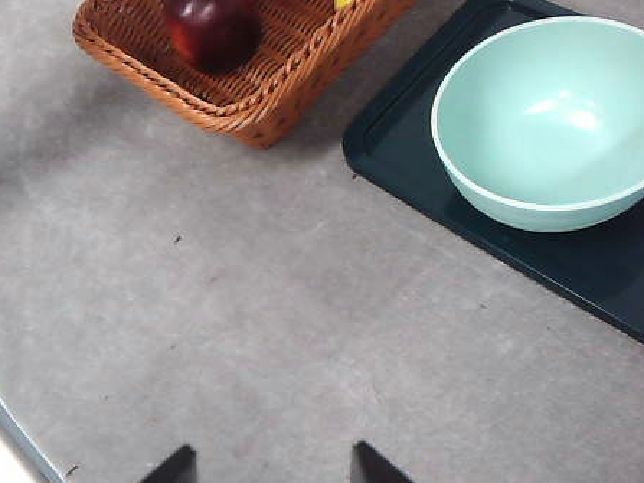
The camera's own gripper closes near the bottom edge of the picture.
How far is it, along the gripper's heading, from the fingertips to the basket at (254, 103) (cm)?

29.3 cm.

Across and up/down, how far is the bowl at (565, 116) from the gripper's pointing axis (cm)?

Right by 16.8 cm; up by 4.0 cm.

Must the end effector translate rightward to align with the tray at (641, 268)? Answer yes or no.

Yes.

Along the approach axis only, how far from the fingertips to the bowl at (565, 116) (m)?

0.284 m.

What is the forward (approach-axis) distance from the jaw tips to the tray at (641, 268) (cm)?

21.2 cm.

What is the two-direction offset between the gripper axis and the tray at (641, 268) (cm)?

Right by 18.8 cm; down by 2.9 cm.

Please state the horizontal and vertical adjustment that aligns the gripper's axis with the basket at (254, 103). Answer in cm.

Left by 1.0 cm; up by 4.7 cm.

